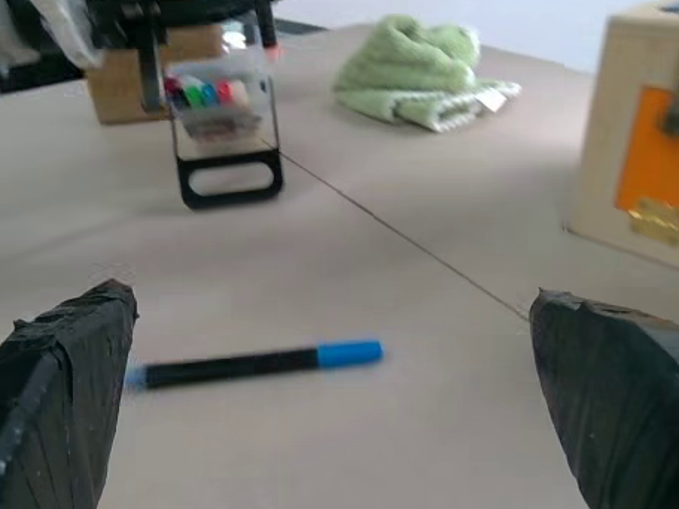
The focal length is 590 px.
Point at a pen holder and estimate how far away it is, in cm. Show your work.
Position in the image: (224, 121)
Opposite edges: (215, 59), (234, 202)
Span in pixels = √((234 − 215)² + (202 − 59)²) = 144 px
Real span ≈ 10.3 cm
Depth = focal length × real span ÷ span in pixels = 590 × 10.3 ÷ 144 = 42.2 cm
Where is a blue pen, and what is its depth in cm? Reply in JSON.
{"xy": [326, 356], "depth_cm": 29.1}
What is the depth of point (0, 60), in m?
0.324
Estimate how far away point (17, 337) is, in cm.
7.3
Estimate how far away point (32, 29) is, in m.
0.311
